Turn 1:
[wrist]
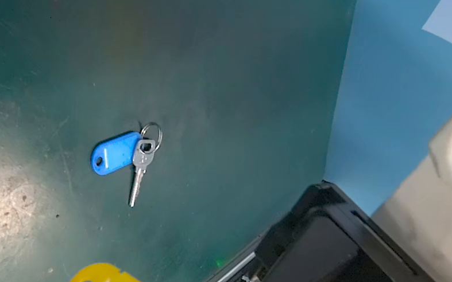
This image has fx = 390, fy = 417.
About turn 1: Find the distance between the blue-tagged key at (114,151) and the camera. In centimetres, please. 27 cm
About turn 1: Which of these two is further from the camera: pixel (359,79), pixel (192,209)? pixel (359,79)
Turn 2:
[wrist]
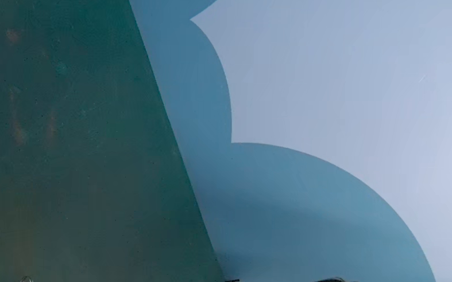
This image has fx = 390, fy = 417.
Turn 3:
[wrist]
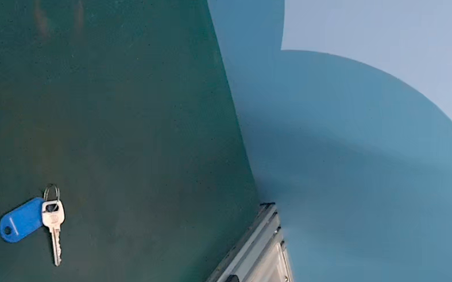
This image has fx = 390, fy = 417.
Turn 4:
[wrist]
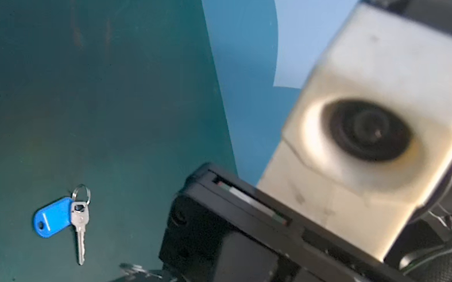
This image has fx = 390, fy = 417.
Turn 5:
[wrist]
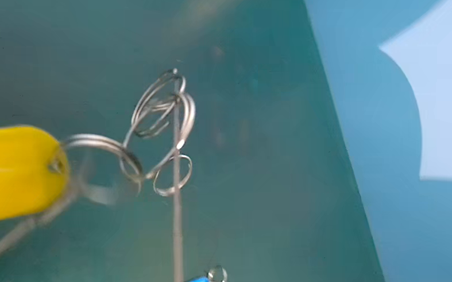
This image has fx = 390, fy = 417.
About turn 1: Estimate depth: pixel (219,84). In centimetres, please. 37 cm
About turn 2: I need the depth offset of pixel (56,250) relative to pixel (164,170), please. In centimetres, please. -25 cm
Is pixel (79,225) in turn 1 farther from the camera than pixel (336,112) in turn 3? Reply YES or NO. NO
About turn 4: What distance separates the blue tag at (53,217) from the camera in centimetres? 30 cm
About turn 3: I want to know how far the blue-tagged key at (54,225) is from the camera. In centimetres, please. 31 cm
